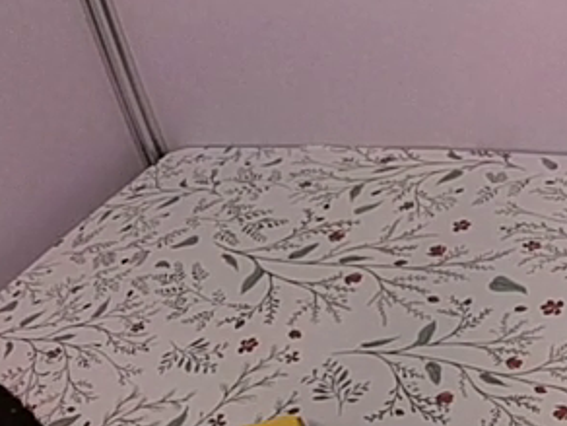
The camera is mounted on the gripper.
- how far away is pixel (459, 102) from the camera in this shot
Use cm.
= 66.5
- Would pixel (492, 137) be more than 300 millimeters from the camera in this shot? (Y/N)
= Y
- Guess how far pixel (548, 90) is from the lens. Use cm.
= 59.6
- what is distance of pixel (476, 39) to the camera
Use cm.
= 61.4
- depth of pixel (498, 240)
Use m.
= 0.532
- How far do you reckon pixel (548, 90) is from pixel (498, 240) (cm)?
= 17.3
